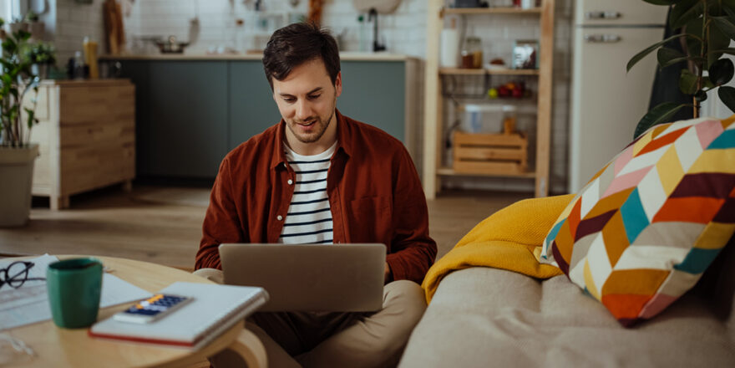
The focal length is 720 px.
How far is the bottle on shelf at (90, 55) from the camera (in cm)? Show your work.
Edge pixels: (89, 37), (91, 79)
Real span ≈ 28.2 cm
Apparent span = sqrt((91 - 89)^2 + (79 - 37)^2) = 42 px
Distance from the camera = focal length * real span / apparent span = 720 * 28.2 / 42 = 483.4 cm
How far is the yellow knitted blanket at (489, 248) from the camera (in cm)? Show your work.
Edge pixels: (426, 300), (574, 196)
Real span ≈ 43.3 cm
Apparent span = sqrt((574 - 426)^2 + (300 - 196)^2) = 181 px
Distance from the camera = focal length * real span / apparent span = 720 * 43.3 / 181 = 172.2 cm
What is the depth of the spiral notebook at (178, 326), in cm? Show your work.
Edge pixels: (88, 332), (268, 295)
Real span ≈ 26.3 cm
Apparent span = sqrt((268 - 88)^2 + (332 - 295)^2) = 184 px
Distance from the camera = focal length * real span / apparent span = 720 * 26.3 / 184 = 102.9 cm
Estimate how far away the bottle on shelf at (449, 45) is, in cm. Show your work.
Edge pixels: (450, 17), (450, 67)
Real span ≈ 33.8 cm
Apparent span = 67 - 17 = 50 px
Distance from the camera = focal length * real span / apparent span = 720 * 33.8 / 50 = 486.7 cm
